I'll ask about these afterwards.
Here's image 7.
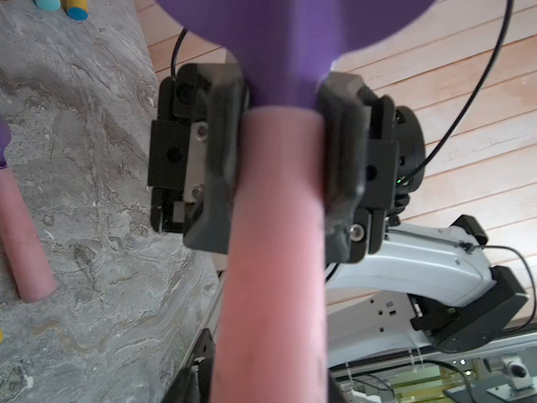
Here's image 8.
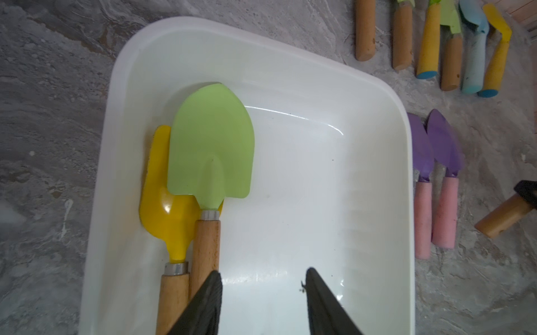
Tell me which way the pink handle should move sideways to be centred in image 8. left
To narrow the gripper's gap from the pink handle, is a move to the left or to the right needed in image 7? left
